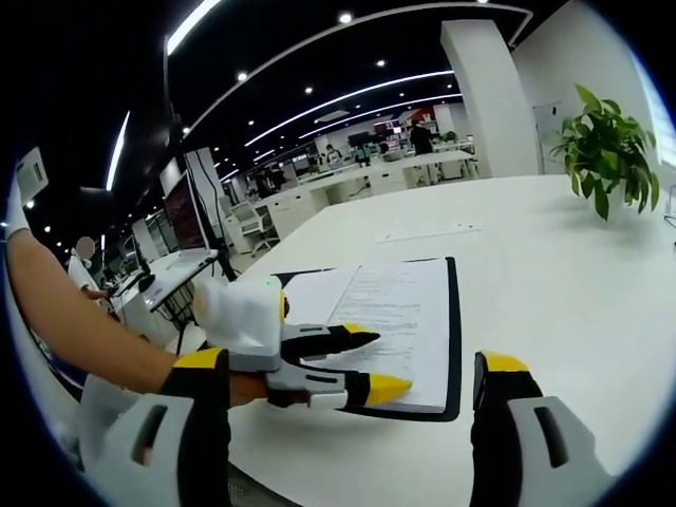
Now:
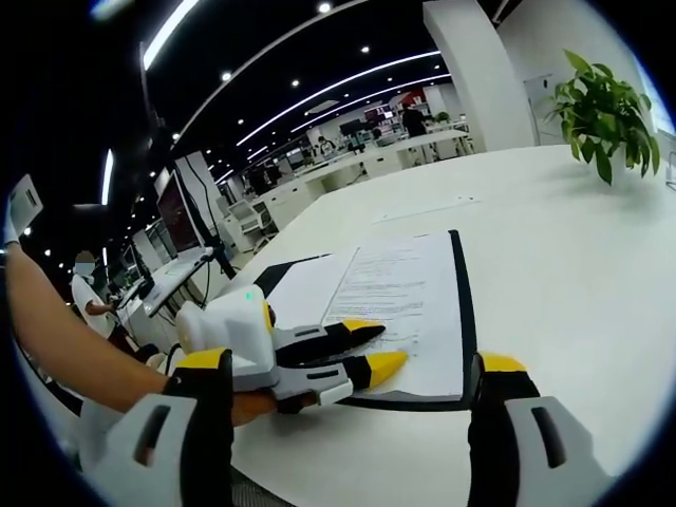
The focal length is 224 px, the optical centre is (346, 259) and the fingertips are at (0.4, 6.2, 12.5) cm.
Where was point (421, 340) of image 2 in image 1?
[414, 357]
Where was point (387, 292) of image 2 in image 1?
[384, 311]
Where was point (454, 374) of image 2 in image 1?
[441, 389]
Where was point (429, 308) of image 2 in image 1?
[422, 330]
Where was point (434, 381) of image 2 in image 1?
[423, 392]
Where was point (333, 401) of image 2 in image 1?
[330, 408]
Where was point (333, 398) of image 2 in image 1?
[328, 405]
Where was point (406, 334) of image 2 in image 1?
[400, 350]
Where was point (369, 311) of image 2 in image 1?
[366, 326]
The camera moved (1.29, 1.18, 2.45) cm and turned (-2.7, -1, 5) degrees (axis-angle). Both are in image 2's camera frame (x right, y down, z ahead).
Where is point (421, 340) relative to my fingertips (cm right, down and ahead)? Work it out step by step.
Same point in image 1: (414, 357)
Lens distortion: small
Without the rotation = (414, 357) rotated by (2.7, 1, -5) degrees = (425, 339)
Disparity in x = 425 - 421 = 4 px, too small to triangulate
Estimated depth ≈ 21.2 cm
Right of the camera ≈ 7.8 cm
Down from the camera ≈ 8.5 cm
From the fingertips = (right, down, depth) - fingertips = (7.8, 8.5, 21.2) - (0.4, 6.2, 12.5) = (7.4, 2.3, 8.7) cm
Between the fingers? no
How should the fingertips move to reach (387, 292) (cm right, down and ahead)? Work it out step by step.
Same point in image 1: (384, 311)
Lens distortion: small
Without the rotation = (384, 311) rotated by (2.7, 1, -5) degrees = (392, 297)
Disparity in x = 392 - 387 = 5 px, too small to triangulate
Estimated depth ≈ 30.3 cm
Right of the camera = (x - centre x) × depth / focal length = (387 - 346) × 30.3 / 224 = 5.5 cm
Down from the camera = (y - centre y) × depth / focal length = (292 - 259) × 30.3 / 224 = 4.5 cm
From the fingertips = (right, down, depth) - fingertips = (5.5, 4.5, 30.3) - (0.4, 6.2, 12.5) = (5.1, -1.7, 17.8) cm
Between the fingers? no
